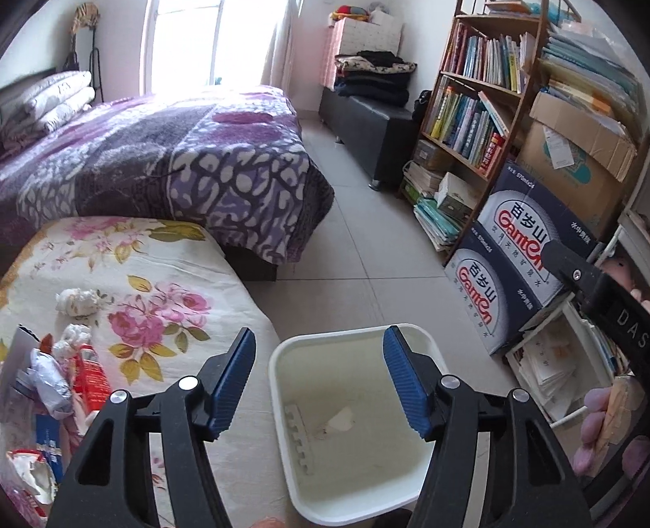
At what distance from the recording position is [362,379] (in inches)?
15.67

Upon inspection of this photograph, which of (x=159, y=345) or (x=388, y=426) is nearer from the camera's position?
(x=159, y=345)

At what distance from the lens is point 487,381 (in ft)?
1.886

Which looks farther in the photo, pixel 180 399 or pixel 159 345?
pixel 159 345

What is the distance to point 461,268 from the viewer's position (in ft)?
2.587

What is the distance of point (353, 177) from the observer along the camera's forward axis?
131.2 centimetres

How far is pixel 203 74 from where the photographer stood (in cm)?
173.5

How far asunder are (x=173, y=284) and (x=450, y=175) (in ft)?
3.153

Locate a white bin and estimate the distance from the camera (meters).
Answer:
(279, 368), 0.277 meters

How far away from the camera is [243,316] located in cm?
31.1

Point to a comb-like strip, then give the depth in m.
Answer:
(300, 439), 0.378 m

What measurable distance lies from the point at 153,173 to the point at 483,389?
0.961 meters

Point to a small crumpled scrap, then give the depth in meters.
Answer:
(339,422), 0.391 meters

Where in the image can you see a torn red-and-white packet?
[28, 476]

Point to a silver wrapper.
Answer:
(49, 383)

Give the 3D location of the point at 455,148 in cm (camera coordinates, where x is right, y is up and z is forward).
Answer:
(52.3, 46.5, 85.5)

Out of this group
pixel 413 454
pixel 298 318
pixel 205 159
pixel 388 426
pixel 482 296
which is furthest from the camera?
pixel 482 296

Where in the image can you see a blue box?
(49,441)

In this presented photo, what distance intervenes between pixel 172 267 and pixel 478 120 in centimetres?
102.7

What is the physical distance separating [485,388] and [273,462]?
64.3 cm

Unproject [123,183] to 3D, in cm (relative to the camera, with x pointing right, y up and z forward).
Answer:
(-41.1, 16.8, 38.6)

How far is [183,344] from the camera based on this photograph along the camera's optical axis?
25.8 cm

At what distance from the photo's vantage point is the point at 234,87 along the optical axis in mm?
1277
